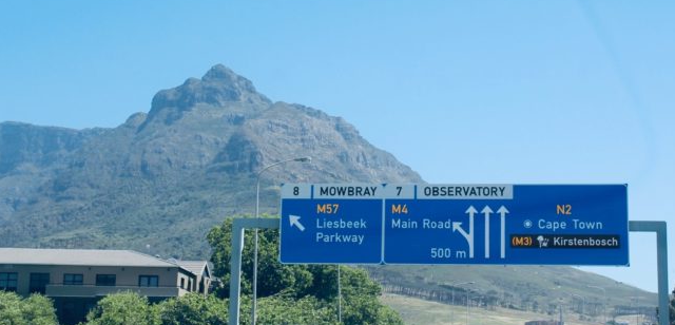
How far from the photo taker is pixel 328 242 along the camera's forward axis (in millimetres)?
26072

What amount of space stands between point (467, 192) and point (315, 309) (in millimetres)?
50339

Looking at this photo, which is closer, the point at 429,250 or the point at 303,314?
the point at 429,250

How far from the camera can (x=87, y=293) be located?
7987 centimetres

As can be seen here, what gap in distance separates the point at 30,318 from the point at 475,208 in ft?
165

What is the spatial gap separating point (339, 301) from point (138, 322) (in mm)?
19776

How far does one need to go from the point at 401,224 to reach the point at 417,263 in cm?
118

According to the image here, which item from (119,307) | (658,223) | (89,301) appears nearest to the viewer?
(658,223)

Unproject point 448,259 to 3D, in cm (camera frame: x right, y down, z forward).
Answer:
(290, 252, 2549)

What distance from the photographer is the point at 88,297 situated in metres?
79.7

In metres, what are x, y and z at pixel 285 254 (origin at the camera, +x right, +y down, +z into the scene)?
(-1.40, 2.48, 26.34)

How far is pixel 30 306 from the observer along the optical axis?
69.0 m

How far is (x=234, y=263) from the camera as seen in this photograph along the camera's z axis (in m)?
25.9

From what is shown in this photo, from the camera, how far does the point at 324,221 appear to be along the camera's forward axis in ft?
85.9

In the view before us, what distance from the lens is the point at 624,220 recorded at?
986 inches

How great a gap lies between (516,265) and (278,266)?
181 ft

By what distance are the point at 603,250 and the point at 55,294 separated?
62.8 m

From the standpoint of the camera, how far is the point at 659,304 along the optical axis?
77.6ft

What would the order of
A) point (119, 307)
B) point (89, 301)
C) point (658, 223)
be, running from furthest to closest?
1. point (89, 301)
2. point (119, 307)
3. point (658, 223)

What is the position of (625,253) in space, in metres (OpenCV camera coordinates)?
(7.38, 2.34, 24.95)

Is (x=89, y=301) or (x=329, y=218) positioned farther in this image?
(x=89, y=301)

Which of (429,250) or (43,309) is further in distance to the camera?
(43,309)

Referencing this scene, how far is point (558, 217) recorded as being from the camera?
995 inches
